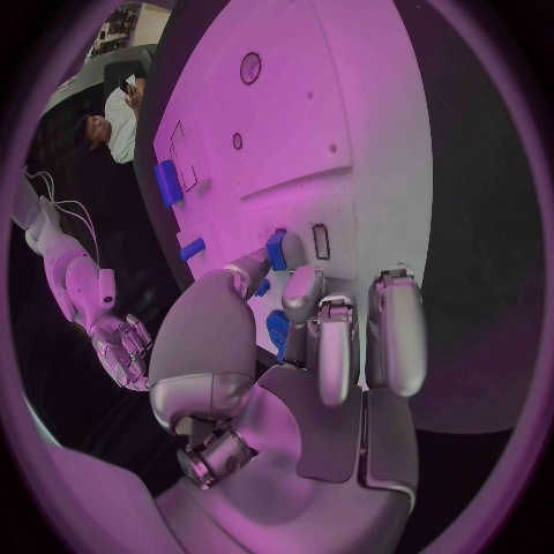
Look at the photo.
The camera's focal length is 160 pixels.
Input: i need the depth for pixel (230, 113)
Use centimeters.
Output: 10.6 cm
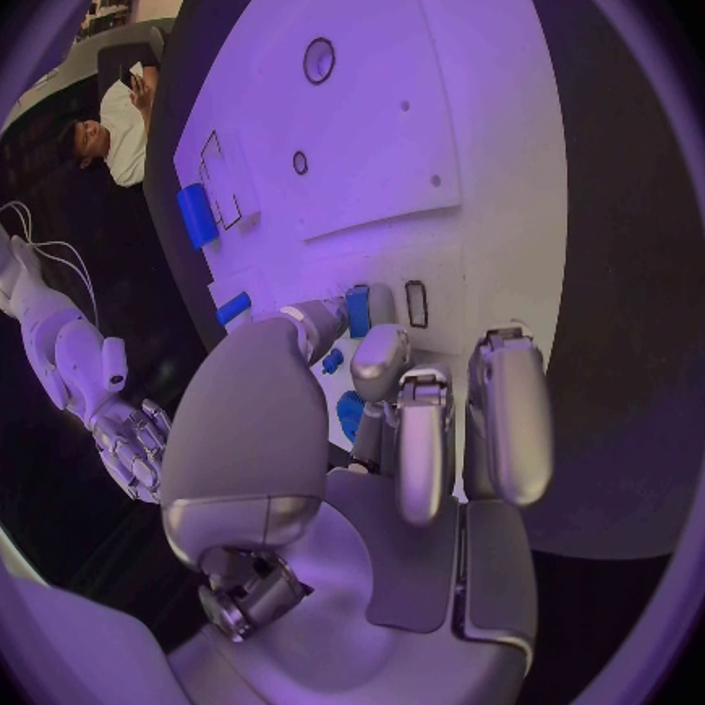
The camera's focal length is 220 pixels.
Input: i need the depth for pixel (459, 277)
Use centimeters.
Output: 10.4 cm
